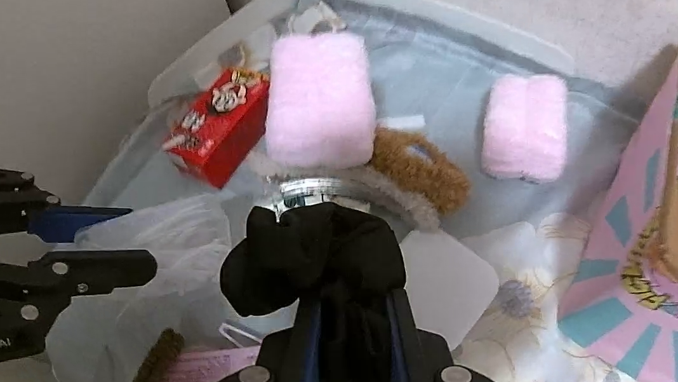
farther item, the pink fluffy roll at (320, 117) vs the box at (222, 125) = The box
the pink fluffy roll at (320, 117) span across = 5 centimeters
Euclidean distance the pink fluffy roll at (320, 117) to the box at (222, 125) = 12 centimeters
